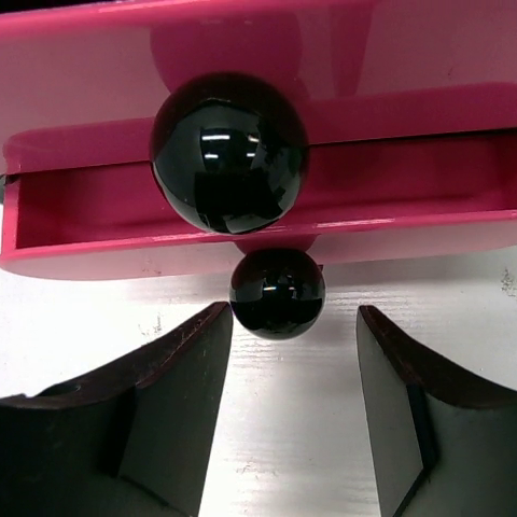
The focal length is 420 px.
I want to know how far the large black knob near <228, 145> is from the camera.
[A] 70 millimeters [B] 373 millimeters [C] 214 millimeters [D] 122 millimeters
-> A
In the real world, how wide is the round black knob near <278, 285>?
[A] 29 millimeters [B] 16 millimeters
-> A
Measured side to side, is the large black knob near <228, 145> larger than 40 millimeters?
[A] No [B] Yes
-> A
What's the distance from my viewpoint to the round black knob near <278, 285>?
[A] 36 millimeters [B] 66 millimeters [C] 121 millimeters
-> C
